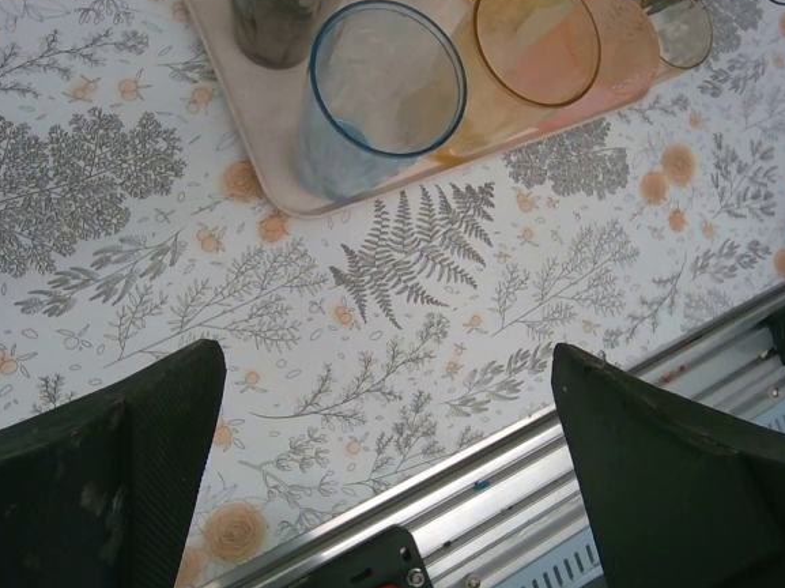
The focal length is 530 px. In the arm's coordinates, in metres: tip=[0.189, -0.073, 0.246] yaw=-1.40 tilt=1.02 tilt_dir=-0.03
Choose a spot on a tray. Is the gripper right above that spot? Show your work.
Tray: at (264, 97)
Spot straight below the gripper: (288, 350)
Gap right in the image ≈ -0.022 m
Gap up in the image ≈ 0.184 m
Image right, in the arm's axes = (cos(yaw), sin(yaw)) = (cos(-1.40), sin(-1.40)) = (0.170, -0.985)
Image up, in the arm's axes = (-sin(yaw), cos(yaw)) = (0.985, 0.170)
Move = gap right × image right + gap up × image up = -0.022 × (0.170, -0.985) + 0.184 × (0.985, 0.170) = (0.177, 0.053) m
Goal = tip + move = (0.189, -0.073) + (0.177, 0.053) = (0.366, -0.020) m
Distance to move = √(0.177² + 0.053²) = 0.185 m
Lined up (within 0.02 m)? 0.185 ≥ 0.02, so no
